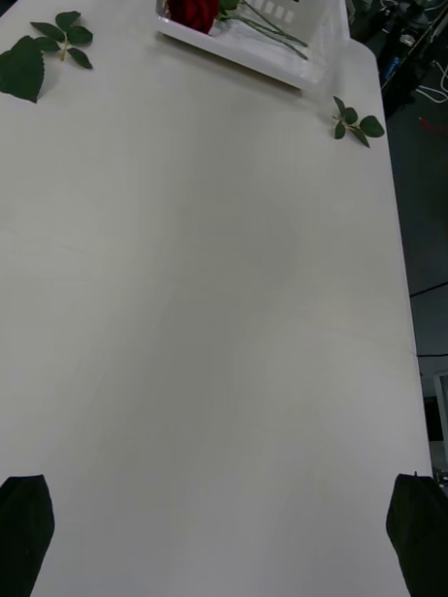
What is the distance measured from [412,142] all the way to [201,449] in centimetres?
256.2

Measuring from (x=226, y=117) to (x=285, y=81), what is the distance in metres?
0.178

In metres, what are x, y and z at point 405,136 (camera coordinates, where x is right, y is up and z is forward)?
(1.137, 1.018, 2.366)

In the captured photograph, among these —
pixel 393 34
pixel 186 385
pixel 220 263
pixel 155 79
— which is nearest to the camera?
pixel 186 385

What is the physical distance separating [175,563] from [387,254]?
522 millimetres

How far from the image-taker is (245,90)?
0.714 meters

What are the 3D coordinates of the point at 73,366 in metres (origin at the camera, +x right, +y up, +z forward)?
(-0.152, -0.069, 0.382)

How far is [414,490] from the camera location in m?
0.093

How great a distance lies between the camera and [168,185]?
21.17 inches

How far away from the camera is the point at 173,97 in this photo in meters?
0.636

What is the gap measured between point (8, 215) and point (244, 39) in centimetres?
64.1

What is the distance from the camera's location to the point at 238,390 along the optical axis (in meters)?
0.426

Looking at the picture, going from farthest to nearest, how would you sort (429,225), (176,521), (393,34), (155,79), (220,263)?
(429,225), (393,34), (155,79), (220,263), (176,521)

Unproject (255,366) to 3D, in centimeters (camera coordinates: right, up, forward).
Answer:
(3.7, -8.0, 44.6)

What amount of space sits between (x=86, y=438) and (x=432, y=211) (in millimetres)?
2213

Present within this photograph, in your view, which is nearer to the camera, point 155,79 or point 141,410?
point 141,410

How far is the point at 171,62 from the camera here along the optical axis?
681mm

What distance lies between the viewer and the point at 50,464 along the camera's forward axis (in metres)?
0.336

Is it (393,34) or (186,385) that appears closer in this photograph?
(186,385)

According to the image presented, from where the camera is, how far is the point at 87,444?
353 mm

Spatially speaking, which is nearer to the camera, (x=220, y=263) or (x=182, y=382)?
(x=182, y=382)

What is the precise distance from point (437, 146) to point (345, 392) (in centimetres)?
255.8

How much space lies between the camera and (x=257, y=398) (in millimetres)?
428
